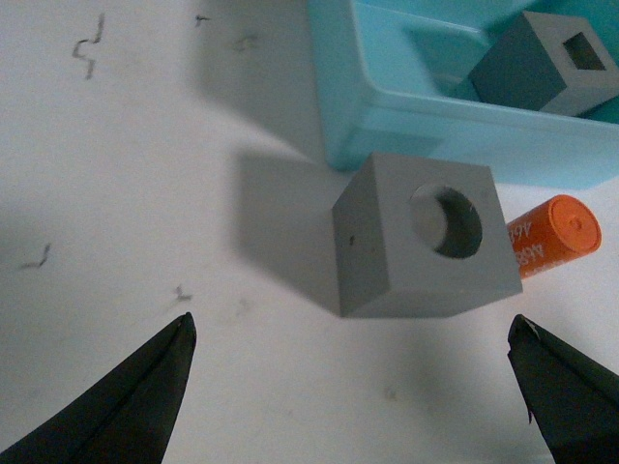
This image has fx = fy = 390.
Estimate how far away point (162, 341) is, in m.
0.086
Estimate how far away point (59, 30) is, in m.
0.315
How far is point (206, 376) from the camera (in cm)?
23.6
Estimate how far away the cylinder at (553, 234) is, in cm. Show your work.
Real span ~ 4.3 cm
Opposite edges: (542, 204), (564, 262)
Apparent span = sqrt((564 - 542)**2 + (262 - 204)**2) = 62 px
Depth = focal length * real span / apparent span = 390 * 4.3 / 62 = 27.0 cm
